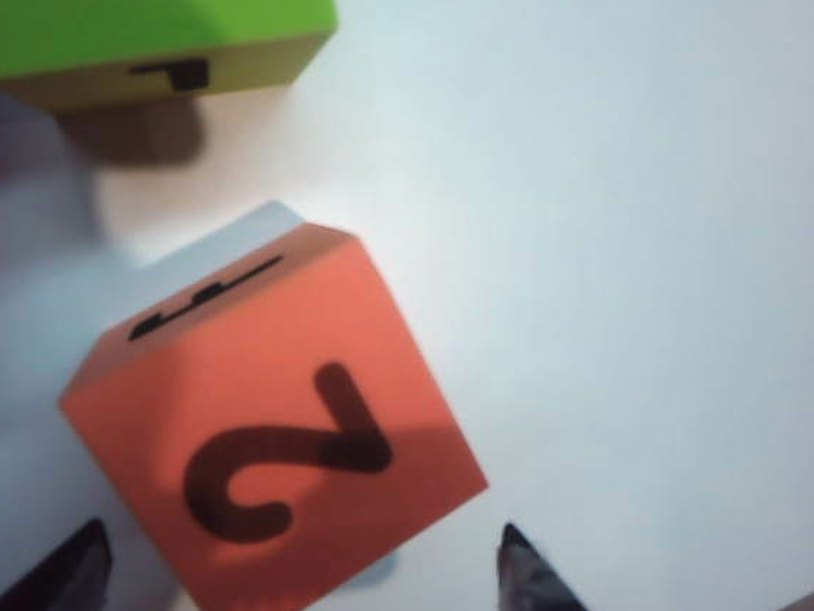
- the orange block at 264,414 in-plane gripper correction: 0.6 cm to the left, 1.4 cm up.
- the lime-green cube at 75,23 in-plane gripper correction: 3.0 cm to the left, 6.7 cm up.
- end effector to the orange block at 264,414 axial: 1.3 cm.
